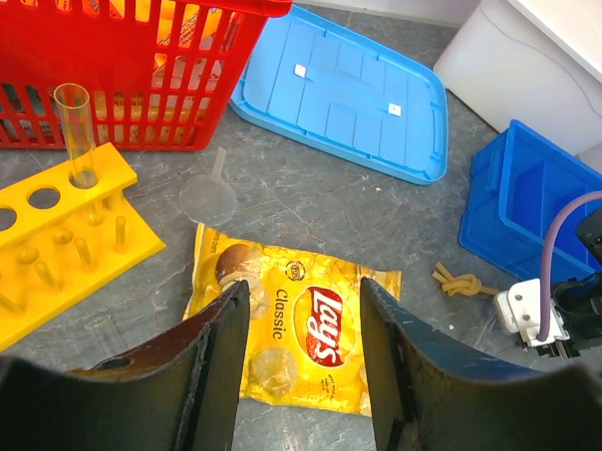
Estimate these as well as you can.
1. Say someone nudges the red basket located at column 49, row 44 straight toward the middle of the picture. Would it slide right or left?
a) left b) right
b)
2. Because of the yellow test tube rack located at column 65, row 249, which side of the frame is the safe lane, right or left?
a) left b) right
b)
